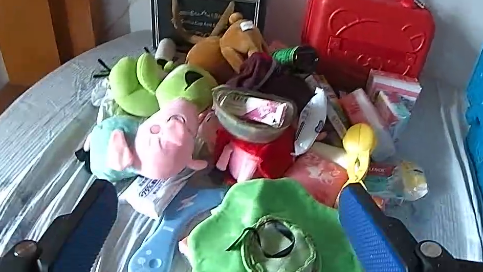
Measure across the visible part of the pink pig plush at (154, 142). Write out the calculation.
Real span ≈ 8.7 cm
Endpoints: (148, 118), (164, 178)
Span in pixels = √((164 - 148)² + (178 - 118)²) = 62 px
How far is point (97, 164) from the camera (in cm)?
42.8
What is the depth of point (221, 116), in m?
0.405
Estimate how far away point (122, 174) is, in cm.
43.2
